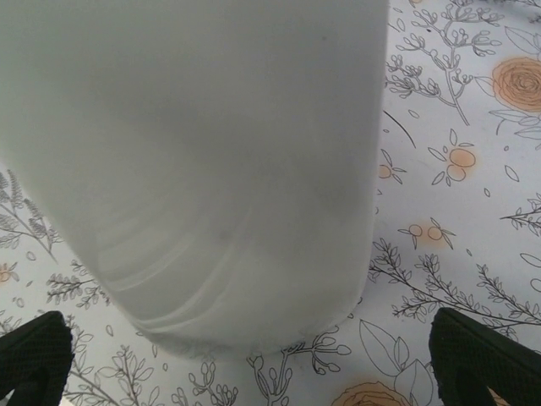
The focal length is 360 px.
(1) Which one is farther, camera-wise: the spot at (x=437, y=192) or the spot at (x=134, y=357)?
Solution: The farther one is the spot at (x=437, y=192).
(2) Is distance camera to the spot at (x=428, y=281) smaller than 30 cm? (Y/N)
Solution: Y
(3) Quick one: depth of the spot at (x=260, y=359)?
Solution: About 15.9 cm from the camera.
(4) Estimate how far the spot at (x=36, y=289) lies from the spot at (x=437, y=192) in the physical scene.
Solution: Looks like 20.7 cm.
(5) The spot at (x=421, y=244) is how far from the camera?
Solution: I'd say 17.8 cm.
